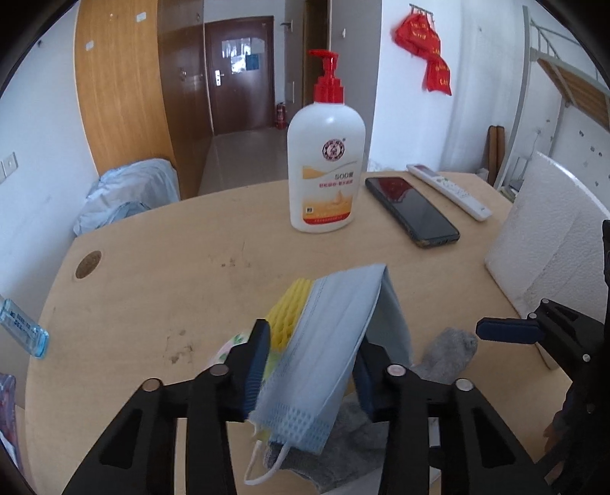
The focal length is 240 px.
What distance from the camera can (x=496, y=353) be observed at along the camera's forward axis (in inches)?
6.29

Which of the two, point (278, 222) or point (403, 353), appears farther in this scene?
point (278, 222)

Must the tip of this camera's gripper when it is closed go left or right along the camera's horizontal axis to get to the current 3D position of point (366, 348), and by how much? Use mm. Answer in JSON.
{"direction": "right", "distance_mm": 25}

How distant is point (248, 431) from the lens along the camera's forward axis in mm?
131

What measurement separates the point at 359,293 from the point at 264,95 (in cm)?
397.1

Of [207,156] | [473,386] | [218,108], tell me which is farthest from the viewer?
[218,108]

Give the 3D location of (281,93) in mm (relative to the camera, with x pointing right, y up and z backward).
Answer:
(-398, 2738, -2983)

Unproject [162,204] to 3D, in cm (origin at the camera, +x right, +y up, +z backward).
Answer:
(-78.9, 33.2, -108.2)

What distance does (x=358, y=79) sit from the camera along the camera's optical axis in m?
1.232

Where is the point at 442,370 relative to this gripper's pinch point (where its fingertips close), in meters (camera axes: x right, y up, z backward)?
(0.096, -0.039, -0.002)

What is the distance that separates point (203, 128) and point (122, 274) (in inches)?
112.43

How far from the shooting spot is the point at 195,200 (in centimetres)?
33.4

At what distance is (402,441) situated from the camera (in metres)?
0.046

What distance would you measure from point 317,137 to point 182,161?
1562 mm

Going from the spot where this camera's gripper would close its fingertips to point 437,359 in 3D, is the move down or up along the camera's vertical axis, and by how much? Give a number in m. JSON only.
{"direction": "down", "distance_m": 0.035}

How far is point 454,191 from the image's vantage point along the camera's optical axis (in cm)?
33.8

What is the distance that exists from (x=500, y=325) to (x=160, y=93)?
5.141 feet

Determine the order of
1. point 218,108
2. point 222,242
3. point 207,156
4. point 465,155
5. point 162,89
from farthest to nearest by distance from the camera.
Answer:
point 218,108 → point 207,156 → point 465,155 → point 162,89 → point 222,242

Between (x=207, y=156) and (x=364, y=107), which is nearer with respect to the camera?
(x=364, y=107)

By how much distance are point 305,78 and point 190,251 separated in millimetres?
2787

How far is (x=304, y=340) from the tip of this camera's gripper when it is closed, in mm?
39

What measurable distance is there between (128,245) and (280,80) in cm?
383.5

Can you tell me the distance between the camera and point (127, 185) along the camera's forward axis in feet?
3.021

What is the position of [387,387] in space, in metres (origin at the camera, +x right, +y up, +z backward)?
(0.029, -0.043, -0.072)

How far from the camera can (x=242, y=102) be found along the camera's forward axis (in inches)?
115.20

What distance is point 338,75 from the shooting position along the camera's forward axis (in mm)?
1438

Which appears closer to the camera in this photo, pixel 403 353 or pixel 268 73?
pixel 403 353
